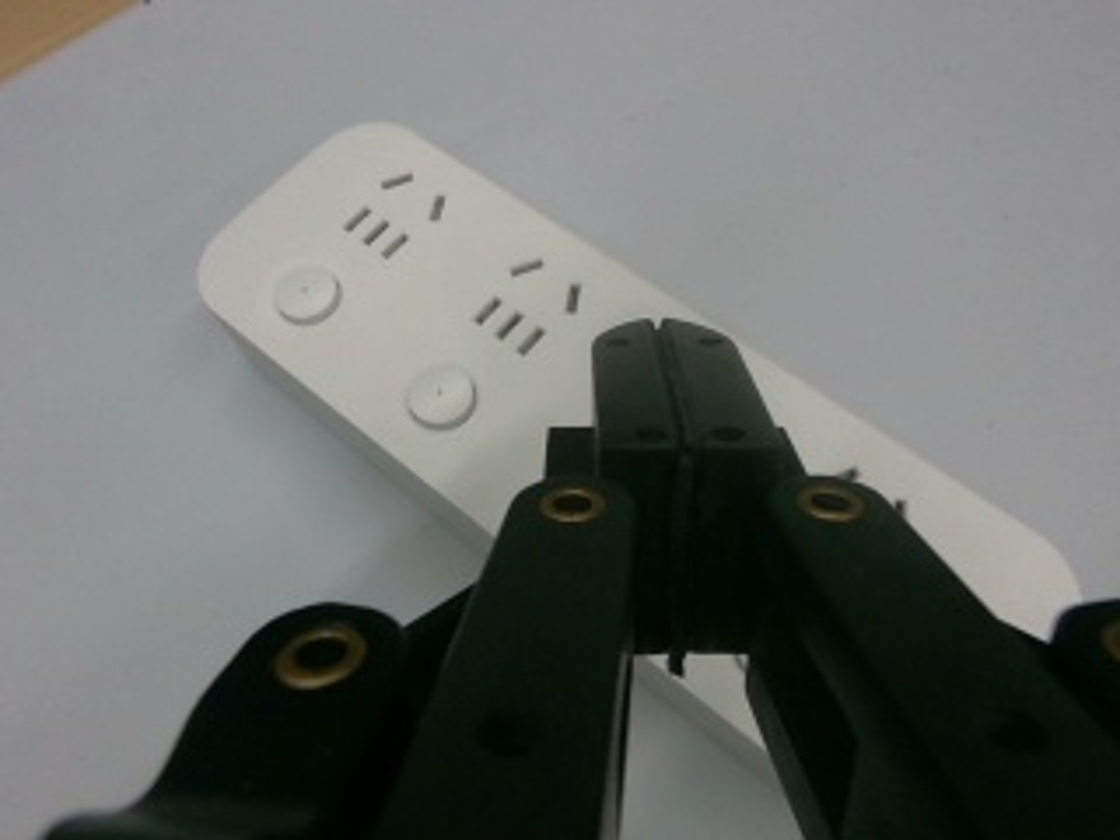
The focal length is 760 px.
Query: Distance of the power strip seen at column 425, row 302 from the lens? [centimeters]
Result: roughly 17.2 cm
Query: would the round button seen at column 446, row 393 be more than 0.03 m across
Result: no
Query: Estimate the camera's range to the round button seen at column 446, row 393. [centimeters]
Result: roughly 16.1 cm
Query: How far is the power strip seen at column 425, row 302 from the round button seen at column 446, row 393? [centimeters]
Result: roughly 2.5 cm
